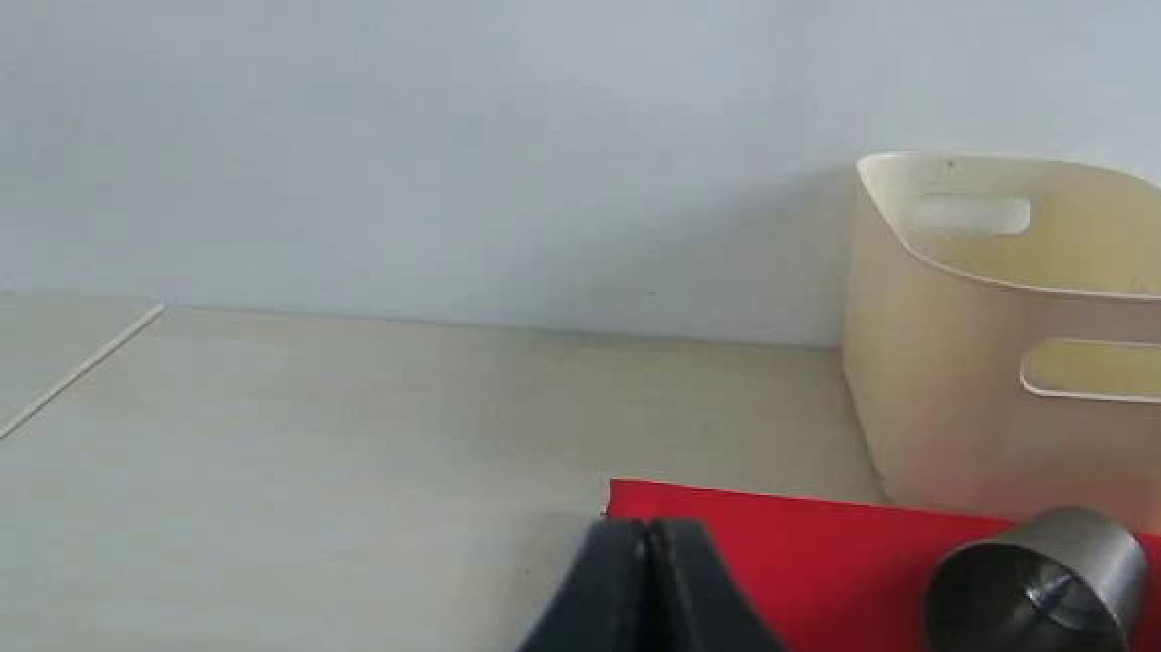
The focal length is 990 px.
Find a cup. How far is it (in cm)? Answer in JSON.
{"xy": [1037, 618], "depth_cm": 41.1}
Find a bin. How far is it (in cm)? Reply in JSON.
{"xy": [1067, 341], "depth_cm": 42.9}
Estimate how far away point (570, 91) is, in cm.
62.1
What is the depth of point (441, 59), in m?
0.62
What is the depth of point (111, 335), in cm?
65.6
